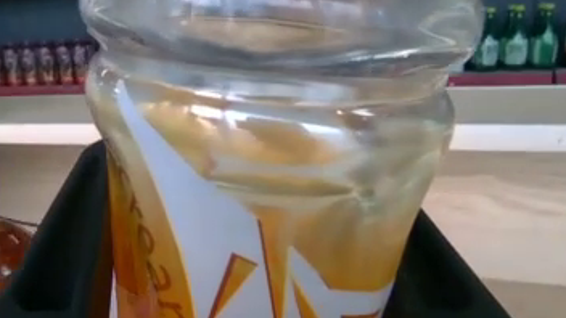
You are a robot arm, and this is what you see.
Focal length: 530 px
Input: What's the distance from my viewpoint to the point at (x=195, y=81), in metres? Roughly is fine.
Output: about 0.07 metres
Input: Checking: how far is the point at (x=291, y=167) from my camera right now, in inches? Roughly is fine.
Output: about 3 inches
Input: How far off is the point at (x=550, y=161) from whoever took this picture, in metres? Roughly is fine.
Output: about 0.49 metres
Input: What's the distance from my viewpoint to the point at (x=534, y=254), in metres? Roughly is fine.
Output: about 0.52 metres
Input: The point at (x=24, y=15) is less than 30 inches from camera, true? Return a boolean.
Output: false
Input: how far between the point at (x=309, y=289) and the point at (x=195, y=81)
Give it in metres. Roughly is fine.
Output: about 0.04 metres
